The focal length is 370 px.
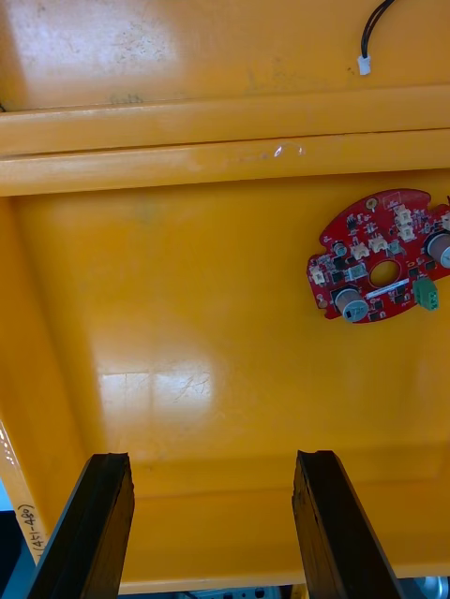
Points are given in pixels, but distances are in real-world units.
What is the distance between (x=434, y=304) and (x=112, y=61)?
23.2 centimetres

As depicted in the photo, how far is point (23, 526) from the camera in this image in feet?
0.779

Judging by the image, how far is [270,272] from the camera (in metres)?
0.236

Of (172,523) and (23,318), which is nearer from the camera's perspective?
(23,318)

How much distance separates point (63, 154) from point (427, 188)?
7.74 inches

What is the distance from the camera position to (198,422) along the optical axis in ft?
0.942

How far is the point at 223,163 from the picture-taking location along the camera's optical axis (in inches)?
5.82

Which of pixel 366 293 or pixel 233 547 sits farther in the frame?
pixel 233 547

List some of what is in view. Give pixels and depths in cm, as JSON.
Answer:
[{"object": "yellow bin", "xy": [187, 282], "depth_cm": 23.8}]

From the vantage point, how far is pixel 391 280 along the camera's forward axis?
0.236 meters

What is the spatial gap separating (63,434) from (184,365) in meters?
0.102

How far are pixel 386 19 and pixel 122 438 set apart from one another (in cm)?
32.1

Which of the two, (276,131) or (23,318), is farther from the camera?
(23,318)

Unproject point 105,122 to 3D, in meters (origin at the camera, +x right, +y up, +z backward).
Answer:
(-0.043, 0.065, -0.141)

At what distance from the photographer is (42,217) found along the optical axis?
220 mm

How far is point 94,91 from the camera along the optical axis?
19.5 cm

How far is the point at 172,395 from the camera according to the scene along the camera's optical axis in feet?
0.906

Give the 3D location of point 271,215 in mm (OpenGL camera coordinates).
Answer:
(33, 45, -220)
